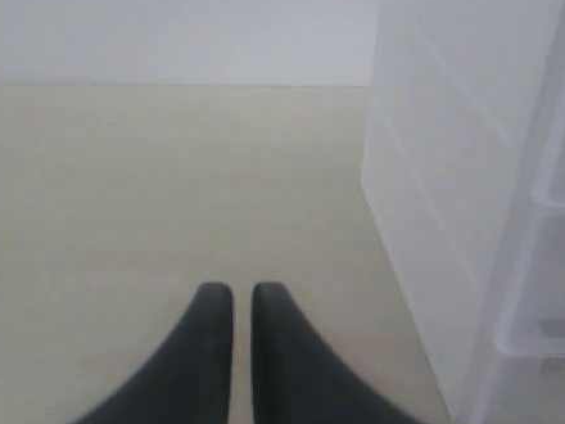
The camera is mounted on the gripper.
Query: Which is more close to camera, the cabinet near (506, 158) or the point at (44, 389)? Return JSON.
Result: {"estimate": "cabinet near (506, 158)"}
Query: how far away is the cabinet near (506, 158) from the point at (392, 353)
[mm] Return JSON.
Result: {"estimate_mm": 140}
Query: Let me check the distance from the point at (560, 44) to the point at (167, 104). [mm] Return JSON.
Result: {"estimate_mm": 446}
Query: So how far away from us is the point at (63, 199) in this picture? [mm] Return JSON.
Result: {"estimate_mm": 472}
